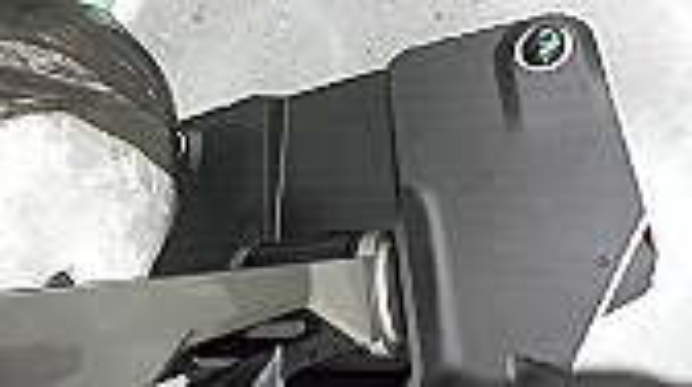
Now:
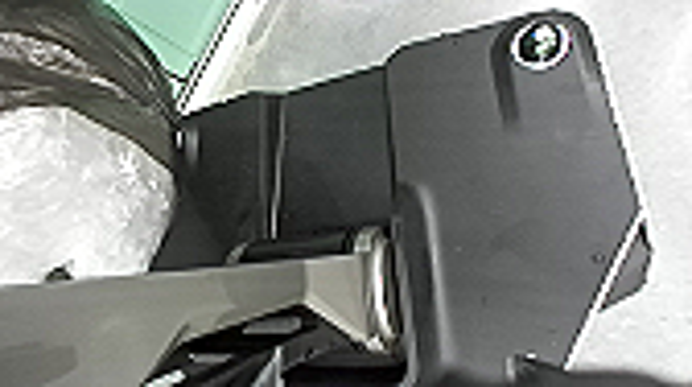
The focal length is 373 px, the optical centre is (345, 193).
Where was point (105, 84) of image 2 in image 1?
[107, 91]
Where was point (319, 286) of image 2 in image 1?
[323, 290]
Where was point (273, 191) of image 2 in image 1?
[277, 195]
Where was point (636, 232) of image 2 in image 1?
[640, 238]
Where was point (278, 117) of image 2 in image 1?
[281, 121]
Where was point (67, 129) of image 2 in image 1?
[71, 136]
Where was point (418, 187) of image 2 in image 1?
[421, 191]
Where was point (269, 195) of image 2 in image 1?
[273, 199]
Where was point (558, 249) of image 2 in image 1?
[562, 253]
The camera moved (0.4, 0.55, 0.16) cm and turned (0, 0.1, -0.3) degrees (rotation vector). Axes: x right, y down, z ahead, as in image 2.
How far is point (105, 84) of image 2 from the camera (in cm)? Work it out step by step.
Same point in image 1: (107, 91)
Lens distortion: small
Without the rotation = (107, 91) rotated by (0, -0.1, 0.3) degrees = (107, 90)
Disparity in y = 90 − 84 = 6 px, too small to triangulate
Estimated depth ≈ 30.3 cm
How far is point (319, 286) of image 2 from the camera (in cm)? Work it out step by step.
Same point in image 1: (323, 290)
Lens distortion: small
Without the rotation = (323, 290) rotated by (0, -0.1, 0.3) degrees = (322, 290)
Disparity in y = 290 − 286 = 4 px, too small to triangulate
Estimated depth ≈ 27.3 cm
